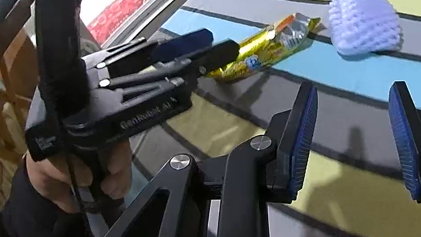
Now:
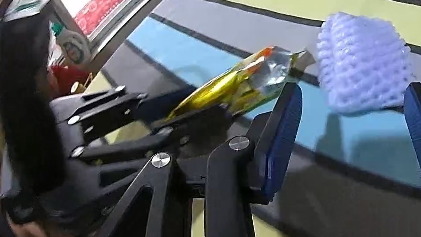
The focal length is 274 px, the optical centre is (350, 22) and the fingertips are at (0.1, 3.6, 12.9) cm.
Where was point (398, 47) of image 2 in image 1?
[390, 13]
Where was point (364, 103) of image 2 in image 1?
[364, 45]
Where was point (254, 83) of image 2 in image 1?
[279, 40]
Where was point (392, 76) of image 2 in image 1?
[385, 28]
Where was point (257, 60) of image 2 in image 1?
[282, 25]
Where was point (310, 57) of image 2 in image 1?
[322, 26]
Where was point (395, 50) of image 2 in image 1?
[388, 14]
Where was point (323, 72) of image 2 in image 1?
[334, 29]
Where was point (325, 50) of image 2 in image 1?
[334, 13]
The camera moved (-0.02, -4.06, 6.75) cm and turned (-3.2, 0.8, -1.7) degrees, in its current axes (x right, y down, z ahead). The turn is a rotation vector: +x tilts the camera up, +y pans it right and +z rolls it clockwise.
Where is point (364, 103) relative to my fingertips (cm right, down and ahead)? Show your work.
In image 1: (364, 45)
Lens distortion: small
Corrected for the turn = (364, 45) rotated by (3.2, -0.8, 1.7) degrees = (360, 30)
Parallax in y = 30 - 103 = -73 px
Pixels from centre = 30 - 22 = 8 px
Depth = (focal length * move down - pixels from centre * move ahead) / parallax = (274 * (-4.06) - 8 * 6.75) / (-73) = (-1112.44 - 54) / (-73) = -1166.44 / (-73) = 16.0 cm
Right of the camera = (x - centre x) * depth / focal length = (364 - 350) * 16.0 / 274 = 0.8 cm
Down from the camera = (y - centre y) * depth / focal length = (103 - 22) * 16.0 / 274 = 4.7 cm
Offset = (right, down, depth) - fingertips = (0.8, 4.7, 16.0) - (0.1, 3.6, 12.9) = (0.7, 1.1, 3.1) cm
Would the fingertips close on that exact spot? no
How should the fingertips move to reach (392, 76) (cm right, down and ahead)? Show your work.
In image 1: (385, 28)
Lens distortion: small
Corrected for the turn = (385, 28) rotated by (3.2, -0.8, 1.7) degrees = (381, 14)
Parallax in y = 14 - 76 = -62 px
Pixels from centre = 14 - 22 = -8 px
Depth = (focal length * move down - pixels from centre * move ahead) / parallax = (274 * (-4.06) - (-8) * 6.75) / (-62) = (-1112.44 - (-54)) / (-62) = -1058.44 / (-62) = 17.1 cm
Right of the camera = (x - centre x) * depth / focal length = (392 - 350) * 17.1 / 274 = 2.6 cm
Down from the camera = (y - centre y) * depth / focal length = (76 - 22) * 17.1 / 274 = 3.4 cm
Offset = (right, down, depth) - fingertips = (2.6, 3.4, 17.1) - (0.1, 3.6, 12.9) = (2.5, -0.2, 4.2) cm
Would the fingertips close on that exact spot? no
